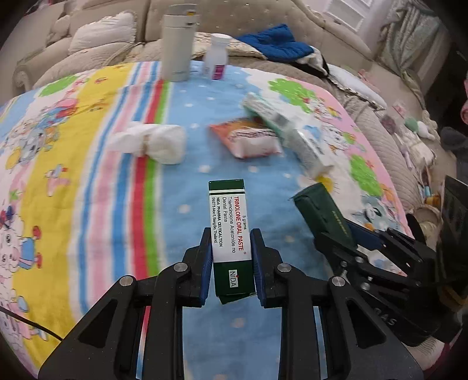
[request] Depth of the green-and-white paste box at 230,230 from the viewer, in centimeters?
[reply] Its depth is about 10.4 centimeters.
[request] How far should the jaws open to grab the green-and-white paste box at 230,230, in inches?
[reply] I'd say 0.9 inches.
